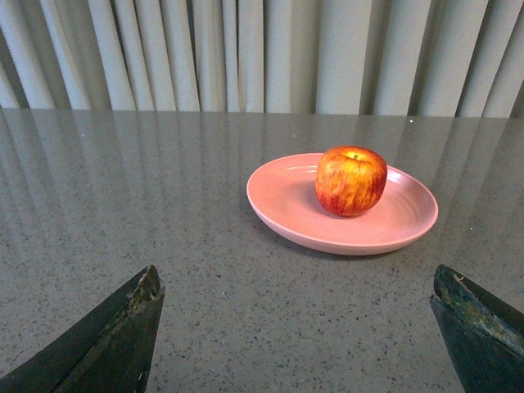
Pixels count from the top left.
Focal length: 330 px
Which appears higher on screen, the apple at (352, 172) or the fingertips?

In the picture, the apple at (352, 172) appears higher than the fingertips.

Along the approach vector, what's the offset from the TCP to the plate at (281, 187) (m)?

That'd be 0.263 m.

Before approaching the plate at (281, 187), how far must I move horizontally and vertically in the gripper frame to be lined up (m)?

You'd move 0.014 m right and 0.109 m down.

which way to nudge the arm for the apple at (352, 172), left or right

My answer: right.

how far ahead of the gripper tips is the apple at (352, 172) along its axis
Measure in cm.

19.5 cm forward.

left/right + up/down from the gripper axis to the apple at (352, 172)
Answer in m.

You'd move 0.074 m right and 0.057 m down.

